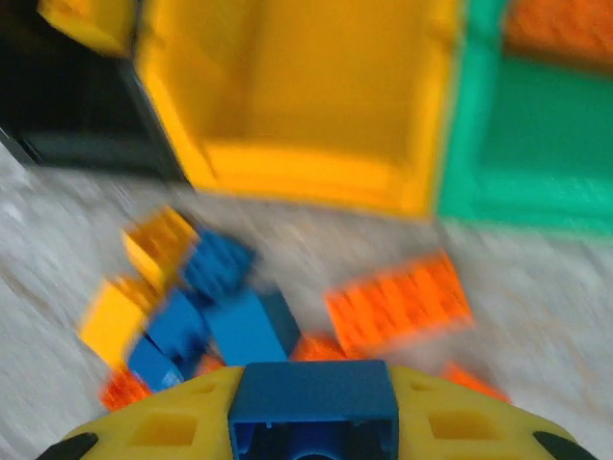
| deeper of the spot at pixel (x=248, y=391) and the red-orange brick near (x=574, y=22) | red-orange brick near (x=574, y=22) |
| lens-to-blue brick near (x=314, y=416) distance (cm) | 6.8 |
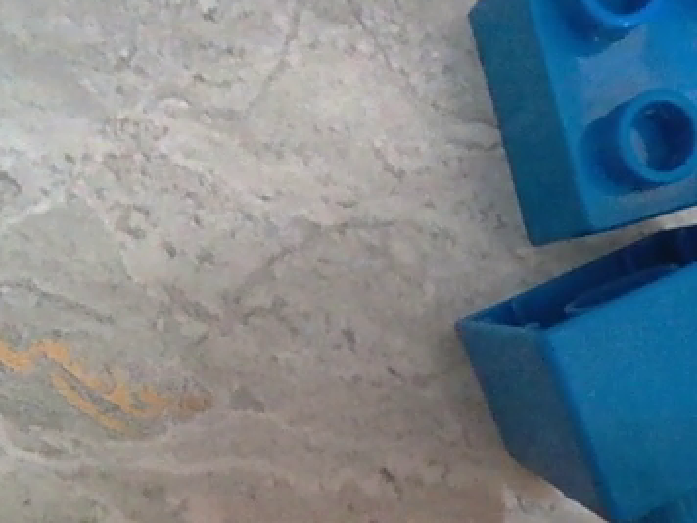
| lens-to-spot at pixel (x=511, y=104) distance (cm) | 9.2 |
